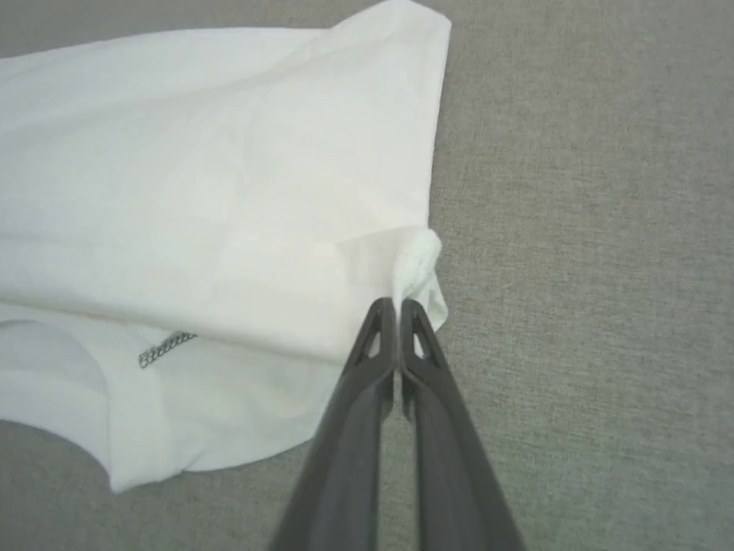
[request] Say the depth of the point at x=262, y=71. Answer in millimeters. Tell me briefly.
[reply] Depth: 200 mm.
[request] Camera-to-point at x=731, y=387 range, in millimeters? Tell me briefly.
[reply] Approximately 125 mm.
[request] Which lies at a shorter distance from the camera: the point at x=193, y=331 or the point at x=30, y=157? Tell me briefly.
[reply] The point at x=193, y=331, I think.
[request] Given the point at x=654, y=109 and the point at x=493, y=383, return the one closer to the camera. Tell me briefly.
[reply] the point at x=493, y=383
